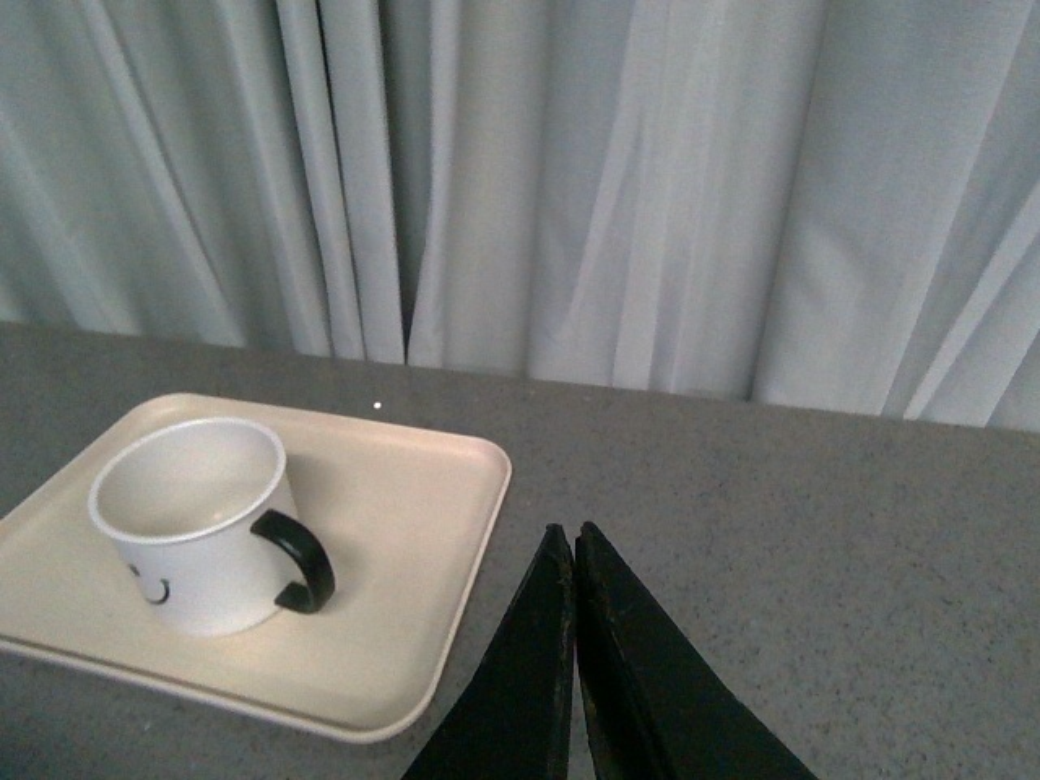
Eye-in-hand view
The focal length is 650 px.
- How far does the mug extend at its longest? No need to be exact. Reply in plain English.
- In real life, the mug is about 118 mm long.
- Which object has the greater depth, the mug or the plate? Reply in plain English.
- As for the mug and the plate, the farther away is the plate.
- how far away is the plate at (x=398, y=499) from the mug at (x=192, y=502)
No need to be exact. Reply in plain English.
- The mug at (x=192, y=502) and the plate at (x=398, y=499) sit about 128 mm from each other.
